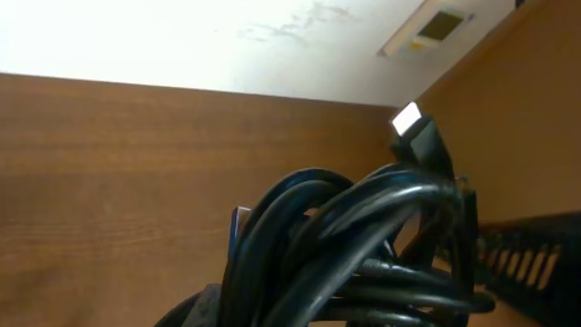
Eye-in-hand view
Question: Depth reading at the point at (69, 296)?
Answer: 36.9 cm

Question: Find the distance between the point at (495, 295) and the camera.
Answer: 22.0 cm

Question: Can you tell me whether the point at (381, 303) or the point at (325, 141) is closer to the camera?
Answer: The point at (381, 303)

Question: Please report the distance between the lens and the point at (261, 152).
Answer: 62.8 cm

